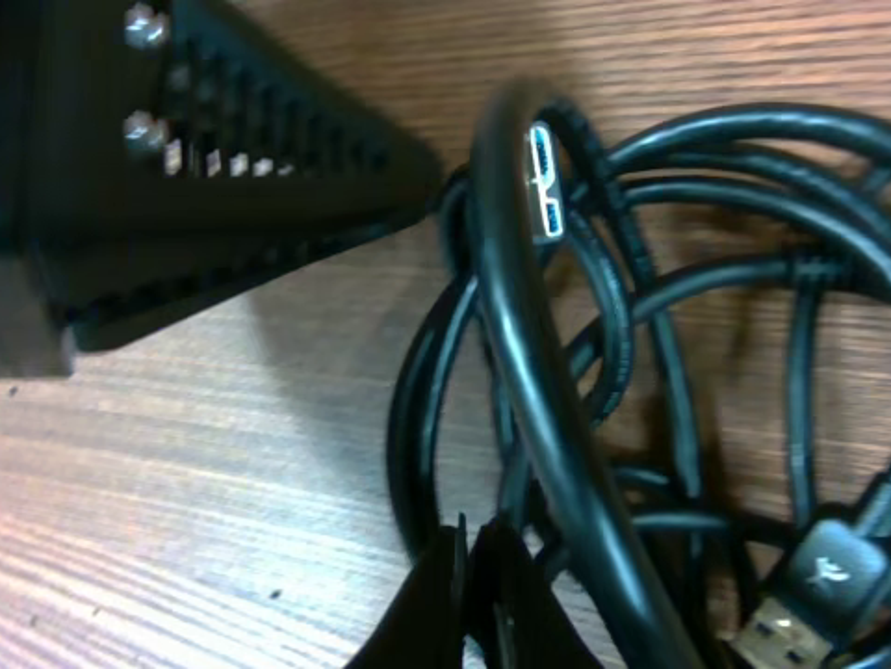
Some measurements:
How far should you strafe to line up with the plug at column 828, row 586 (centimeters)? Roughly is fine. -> 7 cm right.
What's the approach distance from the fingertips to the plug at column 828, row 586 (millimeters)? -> 11 mm.
